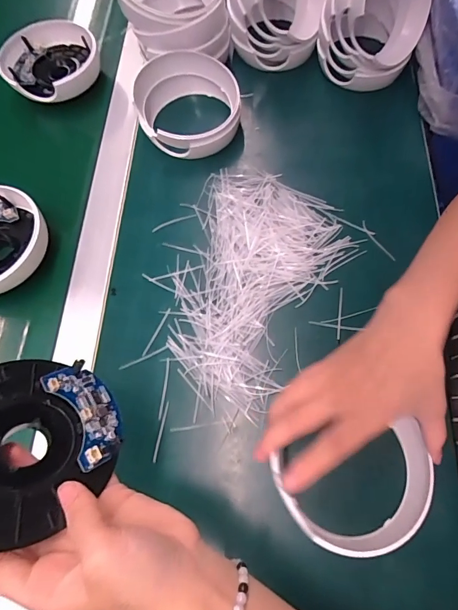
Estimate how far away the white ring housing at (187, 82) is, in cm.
43.3
